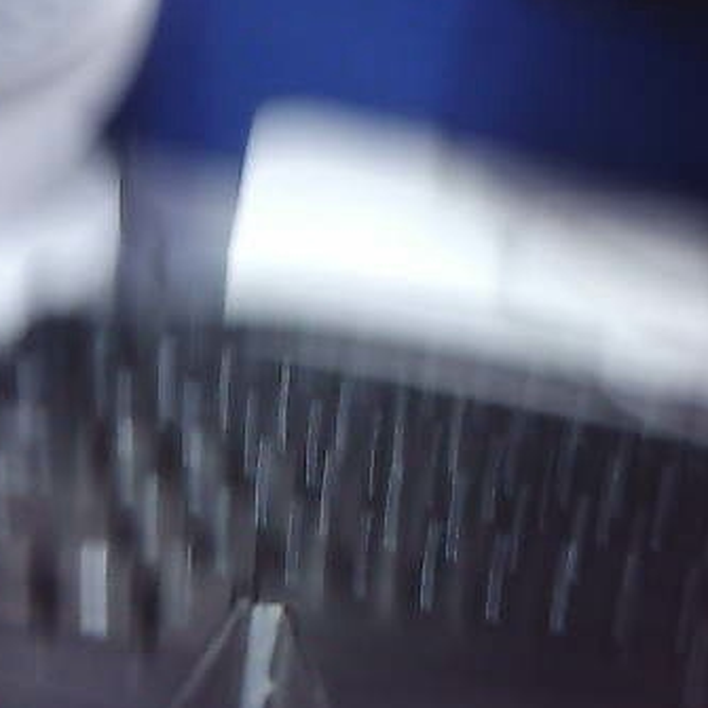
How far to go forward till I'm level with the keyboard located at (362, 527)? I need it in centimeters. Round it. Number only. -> 13
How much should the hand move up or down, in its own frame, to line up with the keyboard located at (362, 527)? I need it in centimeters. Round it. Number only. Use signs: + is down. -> 13
